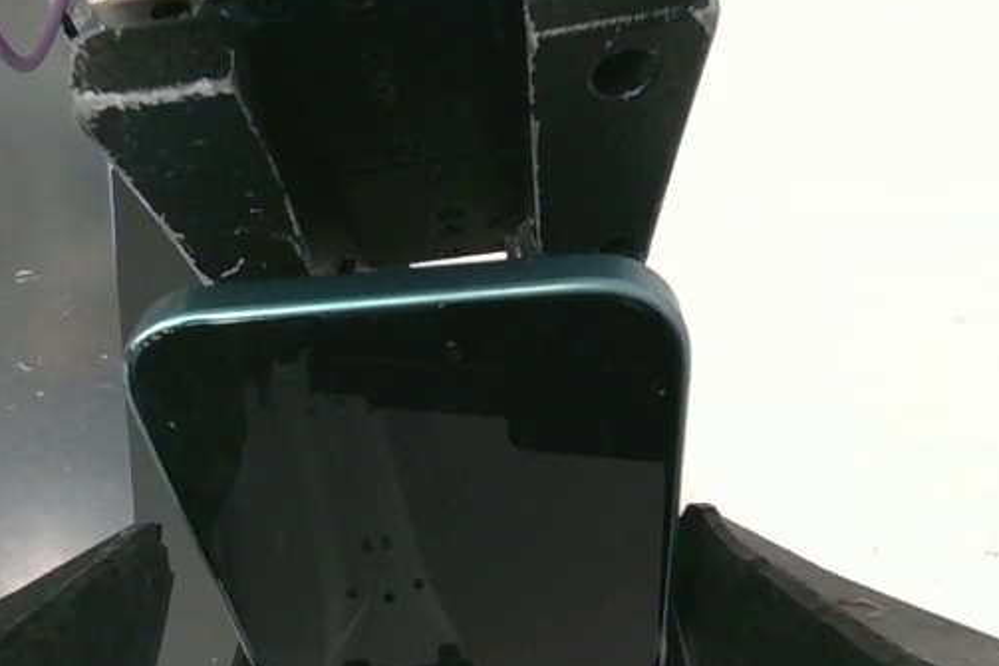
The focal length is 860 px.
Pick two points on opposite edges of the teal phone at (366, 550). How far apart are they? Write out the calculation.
Real size: about 6.8 cm
Edges: (201, 550), (668, 550)
Size in pixels = 668 - 201 = 467 px
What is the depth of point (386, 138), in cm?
13.6
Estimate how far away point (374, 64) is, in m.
0.119
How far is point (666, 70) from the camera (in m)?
0.108
